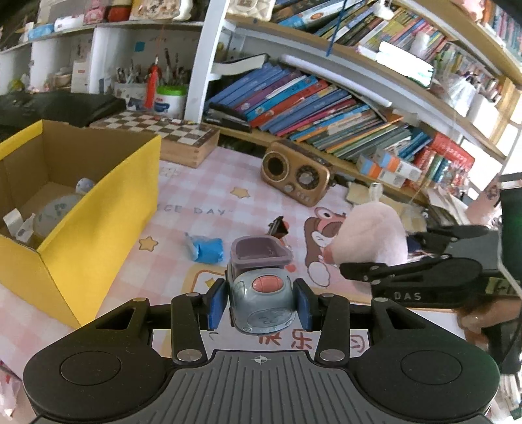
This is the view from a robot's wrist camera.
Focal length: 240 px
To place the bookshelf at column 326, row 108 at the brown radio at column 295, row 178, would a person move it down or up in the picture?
down
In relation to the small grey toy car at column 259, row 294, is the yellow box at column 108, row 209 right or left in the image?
left
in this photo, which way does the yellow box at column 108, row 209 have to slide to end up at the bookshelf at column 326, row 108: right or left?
right
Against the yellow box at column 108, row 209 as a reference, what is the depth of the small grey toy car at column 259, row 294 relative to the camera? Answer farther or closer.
closer
